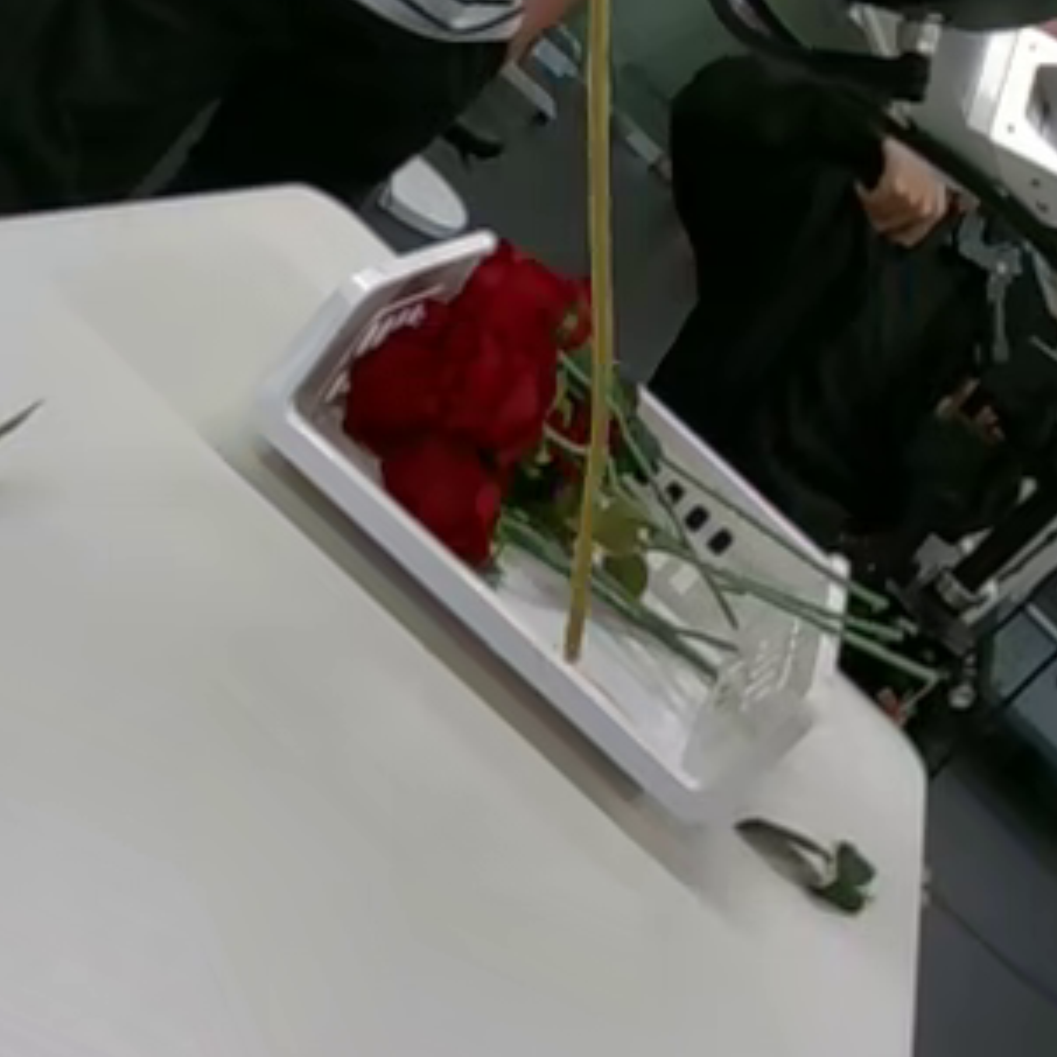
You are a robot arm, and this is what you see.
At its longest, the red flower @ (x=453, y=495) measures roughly 7.6 cm.
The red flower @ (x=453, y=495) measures 4.9 cm across.
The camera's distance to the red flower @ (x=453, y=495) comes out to 80.4 cm.
